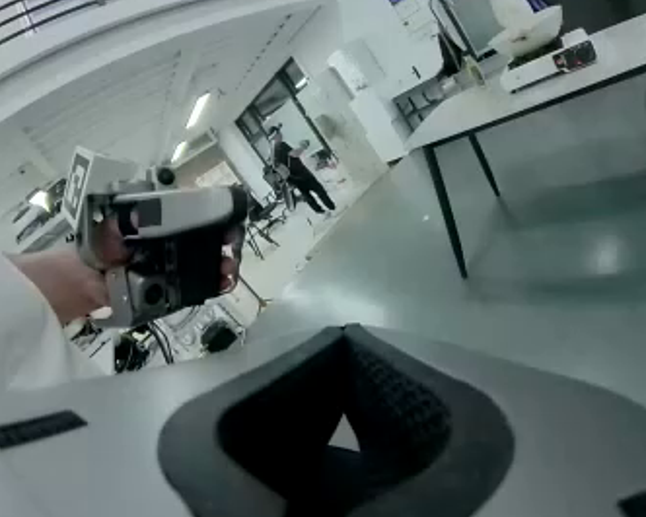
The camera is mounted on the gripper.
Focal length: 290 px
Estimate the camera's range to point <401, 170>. About 3.61 m.
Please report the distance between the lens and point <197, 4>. About 2.01 m.
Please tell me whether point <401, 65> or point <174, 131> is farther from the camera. Point <174, 131>.
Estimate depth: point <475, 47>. About 2.63 m.
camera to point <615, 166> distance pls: About 1.11 m.
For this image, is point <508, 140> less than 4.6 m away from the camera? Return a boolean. True
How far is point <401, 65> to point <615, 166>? About 2.94 m.
